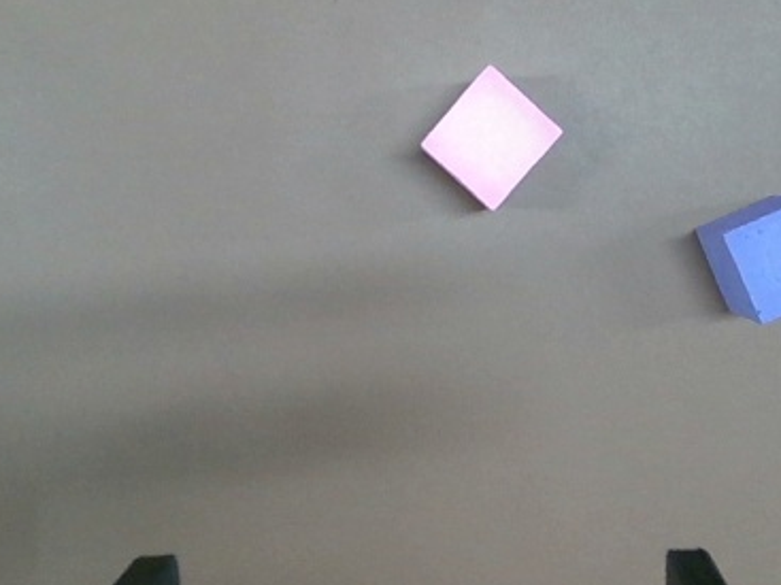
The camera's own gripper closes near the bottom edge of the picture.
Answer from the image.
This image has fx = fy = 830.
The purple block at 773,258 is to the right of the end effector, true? yes
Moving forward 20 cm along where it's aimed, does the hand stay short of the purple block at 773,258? yes
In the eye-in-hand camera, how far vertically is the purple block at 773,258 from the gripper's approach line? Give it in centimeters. up 2.4 cm
